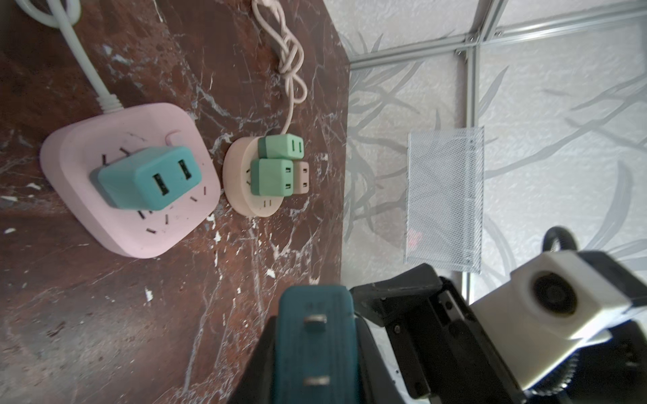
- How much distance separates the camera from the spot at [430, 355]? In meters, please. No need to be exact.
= 0.18
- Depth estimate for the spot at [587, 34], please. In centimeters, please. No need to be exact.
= 58
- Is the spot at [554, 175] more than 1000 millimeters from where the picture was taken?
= Nope
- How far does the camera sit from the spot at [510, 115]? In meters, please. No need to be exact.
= 0.63
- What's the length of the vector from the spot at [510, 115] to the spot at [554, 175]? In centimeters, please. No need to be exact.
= 19
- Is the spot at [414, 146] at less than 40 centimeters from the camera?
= Nope
